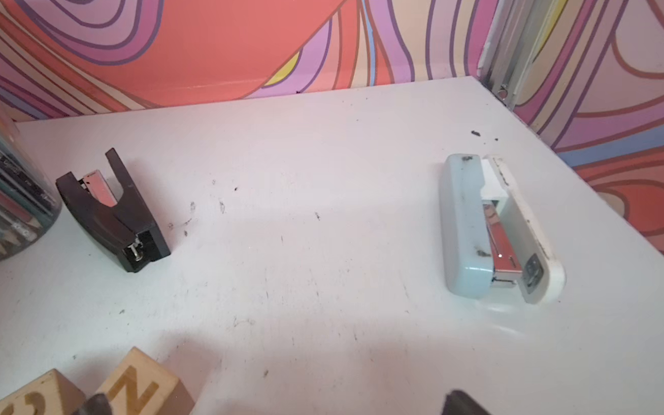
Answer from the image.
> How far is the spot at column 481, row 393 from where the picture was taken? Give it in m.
0.177 metres
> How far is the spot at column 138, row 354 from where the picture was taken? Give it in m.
0.142 metres
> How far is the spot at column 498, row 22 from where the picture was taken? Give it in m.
0.412 metres
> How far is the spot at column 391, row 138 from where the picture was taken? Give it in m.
0.331 metres
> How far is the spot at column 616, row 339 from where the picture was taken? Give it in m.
0.204 metres
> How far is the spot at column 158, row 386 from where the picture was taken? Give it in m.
0.134 metres
